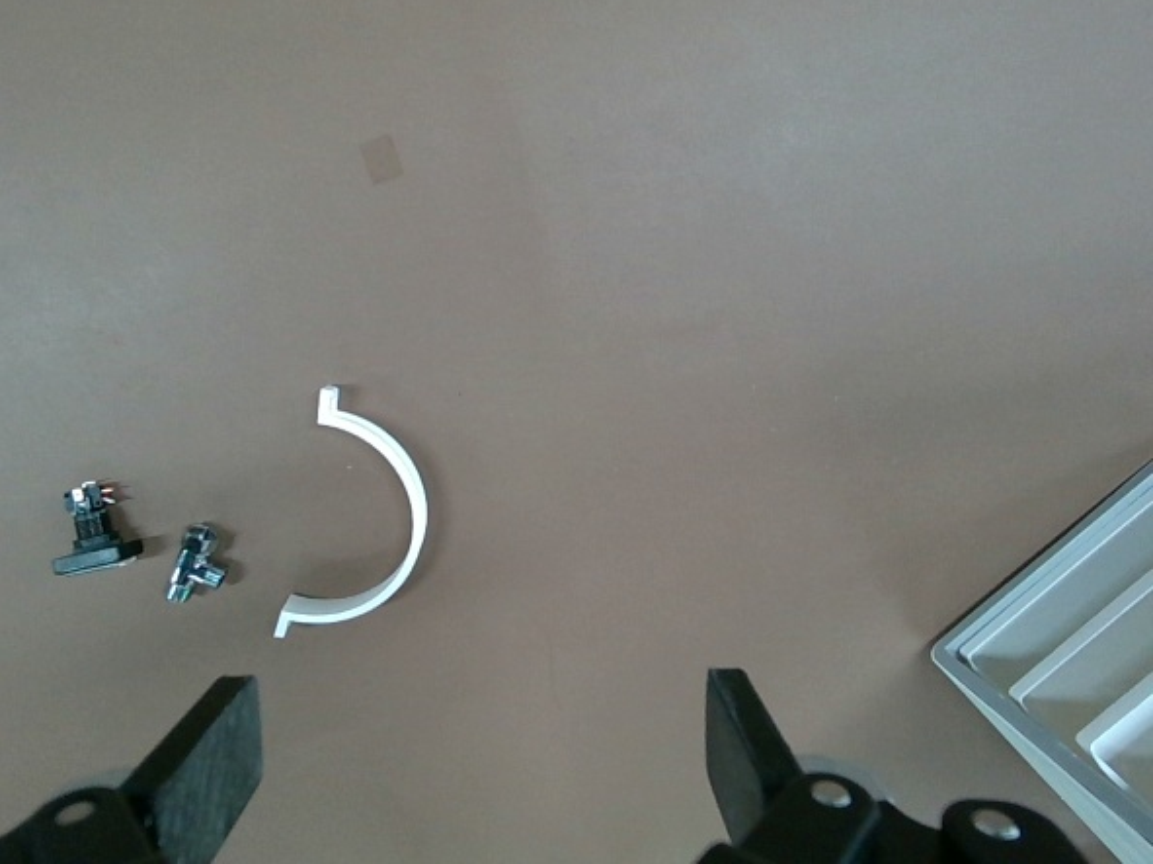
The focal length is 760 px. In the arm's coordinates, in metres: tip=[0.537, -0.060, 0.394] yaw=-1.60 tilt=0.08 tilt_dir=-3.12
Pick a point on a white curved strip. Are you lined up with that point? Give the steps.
White curved strip: pixel (301, 609)
Where the gripper would land: (518, 397)
Error right in the picture: about -0.167 m
Error up in the picture: about -0.155 m
Picture right, in the arm's axes = (cos(yaw), sin(yaw)) = (cos(-1.60), sin(-1.60)) = (-0.029, -1.000)
Picture up, in the arm's axes = (-sin(yaw), cos(yaw)) = (1.000, -0.029)
Move = error right * picture right + error up * picture up = -0.167 * (-0.029, -1.000) + (-0.155) * (1.000, -0.029) = (-0.150, 0.171) m
Target = tip + move = (0.537, -0.060) + (-0.150, 0.171) = (0.387, 0.111) m
Length of the move = sqrt((-0.150)^2 + 0.171^2) = 0.227 m
Lined up (within 0.02 m)? 0.227 >= 0.02, so no
